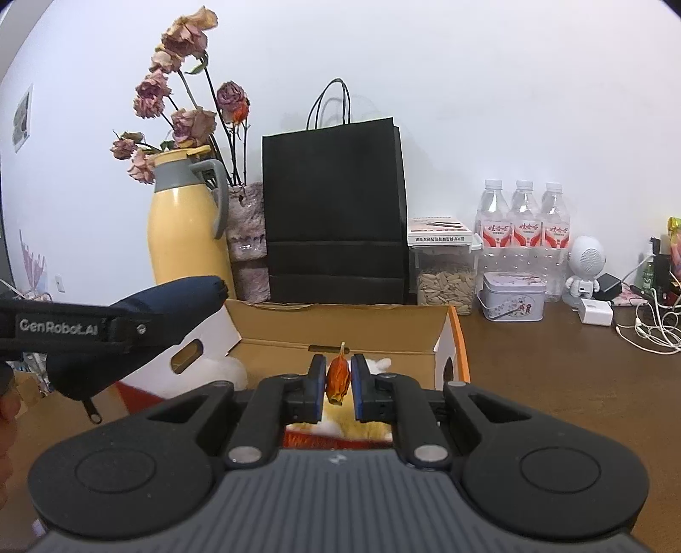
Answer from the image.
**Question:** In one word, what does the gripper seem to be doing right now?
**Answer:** Grasping

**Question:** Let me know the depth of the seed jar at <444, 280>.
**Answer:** Around 49.8 cm.

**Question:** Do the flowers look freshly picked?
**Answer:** No, they look dried and withered.

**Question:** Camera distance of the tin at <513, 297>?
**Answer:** 45.6 cm or so.

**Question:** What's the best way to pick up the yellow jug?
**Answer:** Grip it firmly by its grey handle and keep it upright in case there is liquid inside.

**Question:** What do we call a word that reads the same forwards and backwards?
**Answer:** A palindrome

